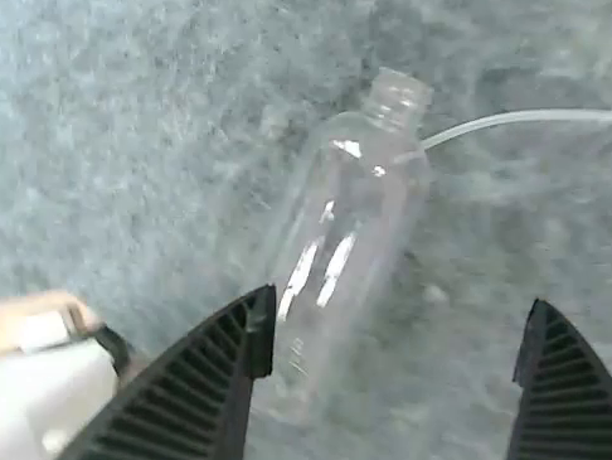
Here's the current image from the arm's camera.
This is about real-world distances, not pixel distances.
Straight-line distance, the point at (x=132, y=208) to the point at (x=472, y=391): 0.147 m.
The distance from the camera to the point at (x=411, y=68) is 0.203 m.
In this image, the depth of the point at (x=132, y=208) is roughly 0.222 m.
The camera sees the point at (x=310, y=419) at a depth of 0.223 m.
